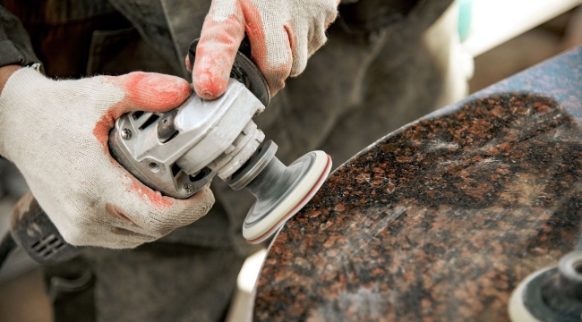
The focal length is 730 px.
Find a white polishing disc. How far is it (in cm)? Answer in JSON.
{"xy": [291, 200], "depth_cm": 58.5}
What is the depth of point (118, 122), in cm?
62.6
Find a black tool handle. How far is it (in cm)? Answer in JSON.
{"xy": [38, 233], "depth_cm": 75.7}
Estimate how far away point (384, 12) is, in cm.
92.2
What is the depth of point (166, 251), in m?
0.99
